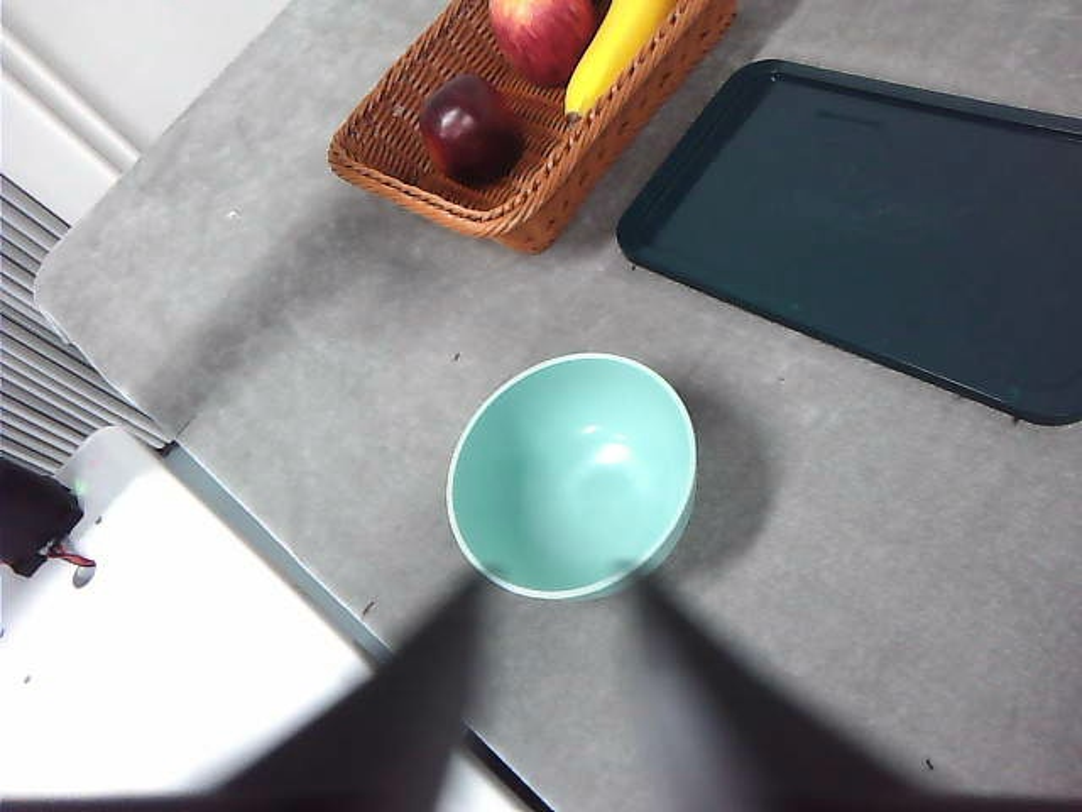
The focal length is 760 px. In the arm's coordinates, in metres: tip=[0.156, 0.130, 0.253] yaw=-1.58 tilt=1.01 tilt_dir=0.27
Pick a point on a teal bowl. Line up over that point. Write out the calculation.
Teal bowl: pixel (572, 476)
Spot straight below the gripper: (786, 779)
Error right in the image ~ -0.082 m
Error up in the image ~ 0.140 m
Image right, in the arm's axes = (cos(yaw), sin(yaw)) = (cos(-1.58), sin(-1.58)) = (-0.009, -1.000)
Image up, in the arm's axes = (-sin(yaw), cos(yaw)) = (1.000, -0.009)
Move = error right * image right + error up * image up = -0.082 * (-0.009, -1.000) + 0.140 * (1.000, -0.009) = (0.141, 0.081) m
Goal = tip + move = (0.156, 0.130) + (0.141, 0.081) = (0.297, 0.211) m
Distance to move = sqrt(0.141**2 + 0.081**2) = 0.163 m
Lined up to begin with (within 0.02 m)? 0.163 >= 0.02, so no
